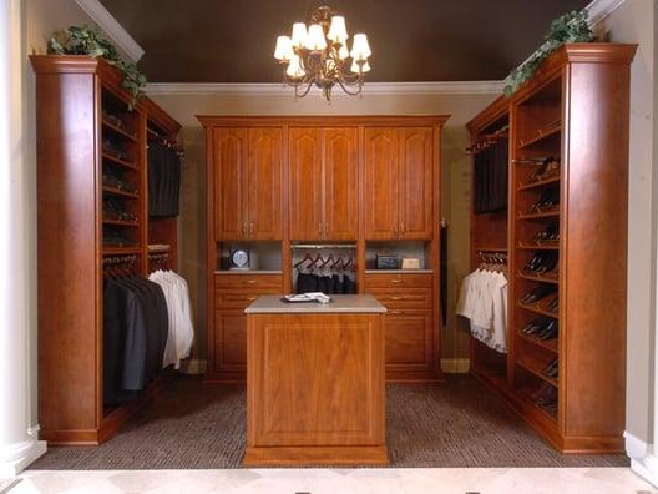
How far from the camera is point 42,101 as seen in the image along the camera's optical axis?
325cm

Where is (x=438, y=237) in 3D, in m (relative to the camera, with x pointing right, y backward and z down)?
(1.08, -4.83, -0.09)

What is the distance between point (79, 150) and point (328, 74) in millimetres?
1737

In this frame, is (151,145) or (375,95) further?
(375,95)

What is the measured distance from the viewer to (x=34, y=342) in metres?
3.24

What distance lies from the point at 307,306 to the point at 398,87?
319cm

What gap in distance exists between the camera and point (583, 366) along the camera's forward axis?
10.2ft

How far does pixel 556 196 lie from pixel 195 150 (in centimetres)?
366

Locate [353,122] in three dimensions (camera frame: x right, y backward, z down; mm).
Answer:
(240, -4796, -1221)

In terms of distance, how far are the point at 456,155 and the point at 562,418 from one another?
120 inches

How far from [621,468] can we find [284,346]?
218cm

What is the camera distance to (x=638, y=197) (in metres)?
3.04

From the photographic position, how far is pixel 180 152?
5.07 meters

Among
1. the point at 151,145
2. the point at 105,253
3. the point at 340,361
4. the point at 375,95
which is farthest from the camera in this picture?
the point at 375,95

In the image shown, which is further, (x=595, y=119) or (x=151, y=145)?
(x=151, y=145)

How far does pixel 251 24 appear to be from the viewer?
4.20m

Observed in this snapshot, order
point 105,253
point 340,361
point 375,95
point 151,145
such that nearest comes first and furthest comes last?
point 340,361 < point 105,253 < point 151,145 < point 375,95

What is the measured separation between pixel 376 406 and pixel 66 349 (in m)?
2.09

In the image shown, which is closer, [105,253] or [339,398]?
[339,398]

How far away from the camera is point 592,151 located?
10.2 ft

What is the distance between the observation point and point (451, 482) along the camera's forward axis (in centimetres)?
281

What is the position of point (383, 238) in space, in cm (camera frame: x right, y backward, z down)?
(54, -487, -8)

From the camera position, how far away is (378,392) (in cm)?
299
